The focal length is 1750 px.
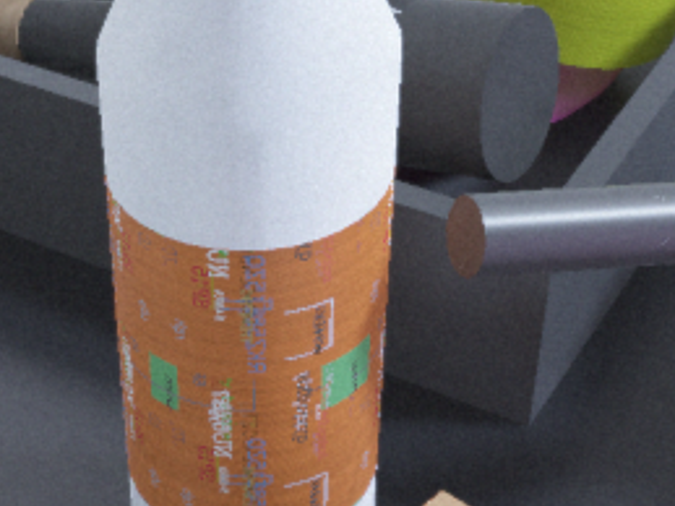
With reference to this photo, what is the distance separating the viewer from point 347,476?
20.04 inches

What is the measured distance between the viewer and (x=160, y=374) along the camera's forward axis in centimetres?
47.7

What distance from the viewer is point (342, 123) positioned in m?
0.426

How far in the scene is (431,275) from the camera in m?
0.590
